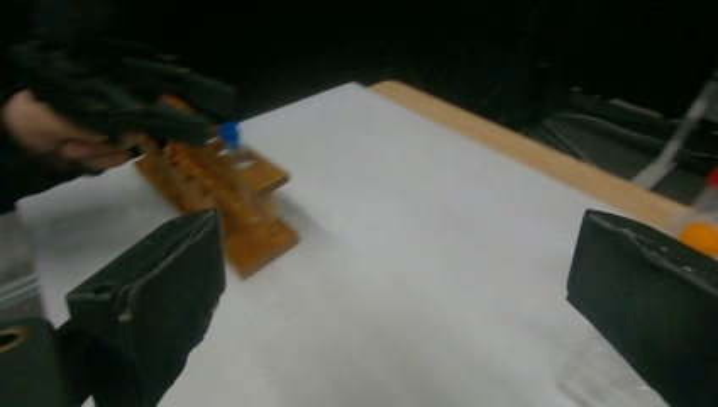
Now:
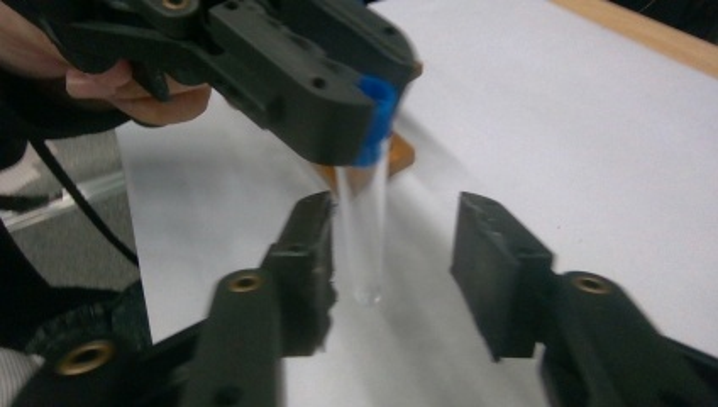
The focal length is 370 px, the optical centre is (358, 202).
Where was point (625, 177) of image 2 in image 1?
[451, 234]
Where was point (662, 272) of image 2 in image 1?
[473, 298]
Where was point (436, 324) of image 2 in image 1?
[316, 365]
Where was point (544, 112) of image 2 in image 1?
[396, 192]
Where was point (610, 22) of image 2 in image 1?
[446, 118]
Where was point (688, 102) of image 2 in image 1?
[491, 175]
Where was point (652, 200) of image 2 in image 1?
[468, 249]
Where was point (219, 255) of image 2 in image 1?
hidden
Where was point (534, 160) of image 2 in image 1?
[388, 229]
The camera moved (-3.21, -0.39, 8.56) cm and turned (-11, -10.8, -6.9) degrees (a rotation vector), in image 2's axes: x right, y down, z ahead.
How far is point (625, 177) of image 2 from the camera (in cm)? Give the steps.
Same point in image 1: (451, 234)
Lens distortion: small
Without the rotation = (451, 234) rotated by (11, 10.8, 6.9) degrees = (529, 179)
Shift in x = 529 - 625 = -96 px
Pixels from centre = 529 - 358 = 171 px
Depth = (focal length × move right - pixels from centre × move ahead) / shift = (370 × (-3.21) - 171 × 8.56) / (-96) = (-1187.7 - 1463.76) / (-96) = -2651.46 / (-96) = 27.6 cm
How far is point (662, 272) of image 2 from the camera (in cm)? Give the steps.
Same point in image 1: (473, 298)
Lens distortion: small
Without the rotation = (473, 298) rotated by (11, 10.8, 6.9) degrees = (540, 247)
Shift in x = 540 - 662 = -122 px
Pixels from centre = 540 - 358 = 182 px
Depth = (focal length × move right - pixels from centre × move ahead) / shift = (370 × (-3.21) - 182 × 8.56) / (-122) = (-1187.7 - 1557.92) / (-122) = -2745.62 / (-122) = 22.5 cm
